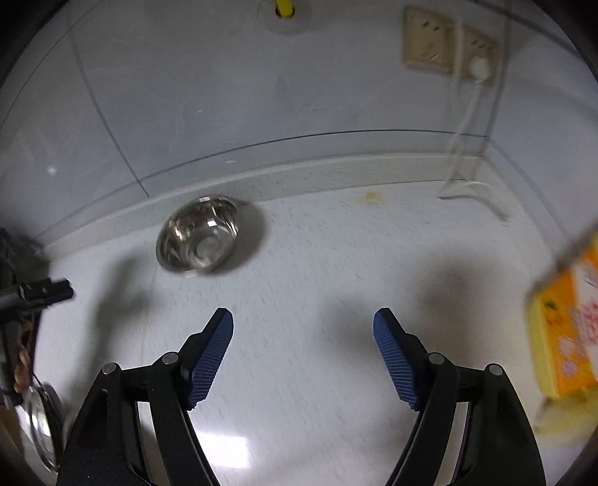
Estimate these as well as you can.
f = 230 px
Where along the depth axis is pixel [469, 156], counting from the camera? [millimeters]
Roughly 305 millimeters.
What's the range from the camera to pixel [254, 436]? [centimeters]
Roughly 16.2 centimeters.
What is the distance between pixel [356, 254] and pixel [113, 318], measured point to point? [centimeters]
Roughly 35.7 centimeters.
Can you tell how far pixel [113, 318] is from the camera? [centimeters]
Roughly 24.6 centimeters.
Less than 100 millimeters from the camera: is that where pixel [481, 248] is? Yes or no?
No.
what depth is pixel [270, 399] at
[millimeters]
Roughly 184 millimeters.
